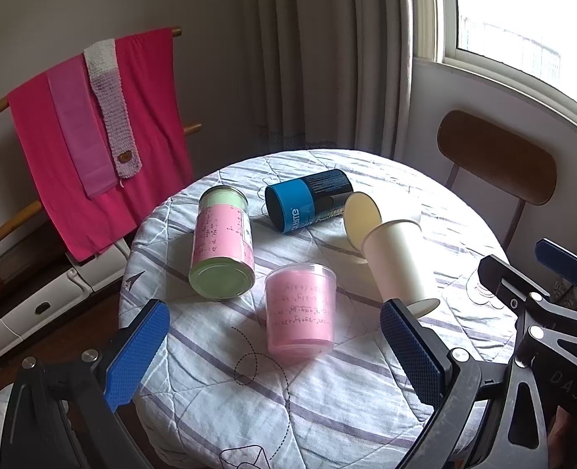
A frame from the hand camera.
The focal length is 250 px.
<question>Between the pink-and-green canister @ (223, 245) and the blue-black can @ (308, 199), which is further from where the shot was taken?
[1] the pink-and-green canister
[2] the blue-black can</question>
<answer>2</answer>
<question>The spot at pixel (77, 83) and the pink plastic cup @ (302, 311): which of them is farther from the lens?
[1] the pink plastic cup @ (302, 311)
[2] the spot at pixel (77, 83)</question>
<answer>2</answer>
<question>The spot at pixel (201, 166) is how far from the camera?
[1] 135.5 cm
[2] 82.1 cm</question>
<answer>1</answer>
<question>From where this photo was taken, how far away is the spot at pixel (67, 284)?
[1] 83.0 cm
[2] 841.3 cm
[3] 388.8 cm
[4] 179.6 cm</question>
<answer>1</answer>
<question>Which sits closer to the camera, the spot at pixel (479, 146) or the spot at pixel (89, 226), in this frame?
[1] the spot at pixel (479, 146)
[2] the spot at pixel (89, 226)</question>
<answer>1</answer>
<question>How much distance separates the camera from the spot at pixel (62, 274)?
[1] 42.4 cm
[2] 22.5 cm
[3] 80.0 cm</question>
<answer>3</answer>
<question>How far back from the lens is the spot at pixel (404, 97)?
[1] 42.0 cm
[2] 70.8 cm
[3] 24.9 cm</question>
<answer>2</answer>
